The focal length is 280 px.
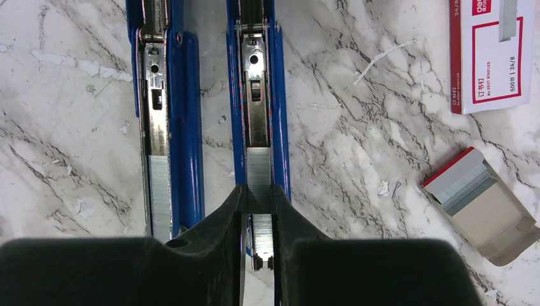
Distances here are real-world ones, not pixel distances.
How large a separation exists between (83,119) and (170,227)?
0.295ft

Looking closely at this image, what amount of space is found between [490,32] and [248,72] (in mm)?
135

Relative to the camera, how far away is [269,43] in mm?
142

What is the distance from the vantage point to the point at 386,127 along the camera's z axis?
0.571ft

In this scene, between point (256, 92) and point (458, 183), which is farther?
point (458, 183)

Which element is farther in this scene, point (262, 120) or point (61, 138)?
point (61, 138)

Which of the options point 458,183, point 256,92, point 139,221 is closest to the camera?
point 256,92

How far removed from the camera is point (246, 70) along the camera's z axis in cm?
14.2

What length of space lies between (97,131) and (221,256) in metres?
0.16

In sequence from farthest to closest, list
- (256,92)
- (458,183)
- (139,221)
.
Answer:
(139,221) > (458,183) > (256,92)

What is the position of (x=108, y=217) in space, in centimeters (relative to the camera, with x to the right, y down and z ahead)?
(-11.4, 4.4, 19.3)

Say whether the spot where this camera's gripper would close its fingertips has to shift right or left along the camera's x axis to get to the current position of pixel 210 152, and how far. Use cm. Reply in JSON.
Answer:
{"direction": "left", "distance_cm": 3.4}

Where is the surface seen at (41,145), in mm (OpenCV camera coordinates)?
(-151, -6, 180)

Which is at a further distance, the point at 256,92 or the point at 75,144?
the point at 75,144

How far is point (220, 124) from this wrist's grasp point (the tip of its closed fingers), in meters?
0.05

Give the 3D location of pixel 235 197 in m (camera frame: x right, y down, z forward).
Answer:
(-0.015, 0.019, 0.119)

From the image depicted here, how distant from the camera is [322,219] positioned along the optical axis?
191 millimetres

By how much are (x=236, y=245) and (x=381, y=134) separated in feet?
0.41

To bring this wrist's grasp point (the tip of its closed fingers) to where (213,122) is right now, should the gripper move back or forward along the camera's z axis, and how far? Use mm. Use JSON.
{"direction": "forward", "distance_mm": 25}

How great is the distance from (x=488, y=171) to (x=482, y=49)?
74 mm

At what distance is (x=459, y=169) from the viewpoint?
0.549 feet

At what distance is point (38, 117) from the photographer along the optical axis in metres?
0.17

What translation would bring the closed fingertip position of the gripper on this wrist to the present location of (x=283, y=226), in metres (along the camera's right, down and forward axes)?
(0.009, 0.004, -0.062)

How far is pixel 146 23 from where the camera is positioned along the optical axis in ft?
0.45

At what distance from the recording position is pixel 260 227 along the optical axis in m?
0.15

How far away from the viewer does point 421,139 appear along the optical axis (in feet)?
0.58
